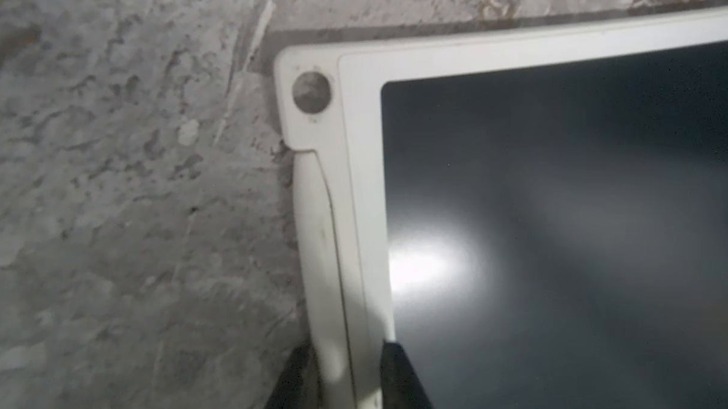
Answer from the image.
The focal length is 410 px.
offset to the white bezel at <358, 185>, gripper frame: 0.2 cm right / 4.3 cm up / 0.9 cm forward
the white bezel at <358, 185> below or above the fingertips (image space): above
